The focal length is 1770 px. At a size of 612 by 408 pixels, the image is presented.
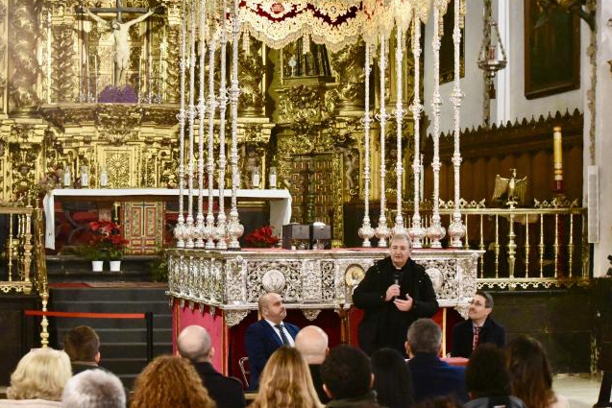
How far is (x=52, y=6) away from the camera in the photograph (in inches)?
1182

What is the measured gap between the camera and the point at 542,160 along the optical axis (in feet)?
79.0

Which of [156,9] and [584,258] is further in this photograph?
[156,9]

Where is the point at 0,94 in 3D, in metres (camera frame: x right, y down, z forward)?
(-5.07, -1.82, 29.29)

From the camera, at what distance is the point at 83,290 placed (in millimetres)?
22357

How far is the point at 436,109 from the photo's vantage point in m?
17.8

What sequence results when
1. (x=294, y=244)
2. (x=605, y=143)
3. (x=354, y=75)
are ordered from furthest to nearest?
(x=354, y=75) > (x=605, y=143) > (x=294, y=244)

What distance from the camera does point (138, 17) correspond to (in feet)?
99.4

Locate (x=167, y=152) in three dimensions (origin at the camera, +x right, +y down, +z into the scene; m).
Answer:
(-2.37, -0.89, 30.21)

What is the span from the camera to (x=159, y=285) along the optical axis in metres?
23.4

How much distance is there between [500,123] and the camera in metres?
26.1

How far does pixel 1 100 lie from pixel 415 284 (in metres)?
16.1

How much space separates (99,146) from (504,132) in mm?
7759

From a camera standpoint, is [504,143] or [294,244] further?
[504,143]

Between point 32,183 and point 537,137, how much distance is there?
921 centimetres

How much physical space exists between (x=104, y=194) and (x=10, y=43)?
13.6 ft

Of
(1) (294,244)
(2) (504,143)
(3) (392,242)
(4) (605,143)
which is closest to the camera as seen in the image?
(3) (392,242)

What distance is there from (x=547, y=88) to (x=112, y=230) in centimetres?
664

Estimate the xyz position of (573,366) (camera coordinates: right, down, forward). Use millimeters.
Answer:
(3161, 1921, 20904)

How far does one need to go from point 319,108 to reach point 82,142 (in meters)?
4.07

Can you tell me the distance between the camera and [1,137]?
29145mm

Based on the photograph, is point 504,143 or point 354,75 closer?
point 504,143

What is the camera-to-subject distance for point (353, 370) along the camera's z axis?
7861 millimetres
